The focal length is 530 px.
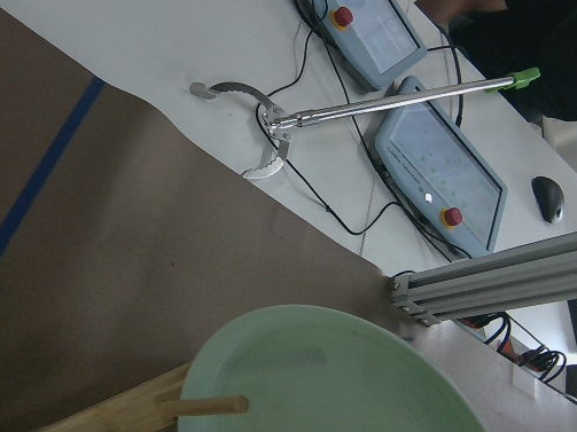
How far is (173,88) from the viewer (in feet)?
2.070

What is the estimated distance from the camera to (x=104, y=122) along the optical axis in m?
0.437

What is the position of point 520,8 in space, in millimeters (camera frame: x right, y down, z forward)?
(520, -467, 1199)

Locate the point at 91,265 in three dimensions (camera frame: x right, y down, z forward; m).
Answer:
(-0.148, 0.037, 0.397)

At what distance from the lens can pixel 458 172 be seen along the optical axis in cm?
93.9

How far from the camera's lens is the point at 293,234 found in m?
0.539

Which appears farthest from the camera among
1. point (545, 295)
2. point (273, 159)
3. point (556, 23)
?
point (556, 23)

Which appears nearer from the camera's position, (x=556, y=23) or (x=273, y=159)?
(x=273, y=159)

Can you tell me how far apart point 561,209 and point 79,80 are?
1.080 metres

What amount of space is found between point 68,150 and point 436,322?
0.428m

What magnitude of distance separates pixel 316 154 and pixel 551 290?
0.367m

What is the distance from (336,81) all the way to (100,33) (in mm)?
385

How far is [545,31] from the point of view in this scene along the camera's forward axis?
117.6 cm

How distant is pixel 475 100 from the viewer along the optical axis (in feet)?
3.711

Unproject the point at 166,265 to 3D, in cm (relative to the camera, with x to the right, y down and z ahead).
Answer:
(-10.0, 4.1, 43.9)

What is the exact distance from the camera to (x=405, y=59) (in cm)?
93.4

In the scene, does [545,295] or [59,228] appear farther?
[545,295]

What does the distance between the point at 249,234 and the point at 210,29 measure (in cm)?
33.7

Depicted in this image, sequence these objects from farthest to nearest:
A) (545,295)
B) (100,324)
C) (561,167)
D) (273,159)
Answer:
(561,167), (273,159), (545,295), (100,324)

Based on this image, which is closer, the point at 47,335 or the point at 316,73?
the point at 47,335

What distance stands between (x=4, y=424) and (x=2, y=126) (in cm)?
20.5

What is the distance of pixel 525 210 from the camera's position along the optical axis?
1124 mm

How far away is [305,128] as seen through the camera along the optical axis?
0.760 meters
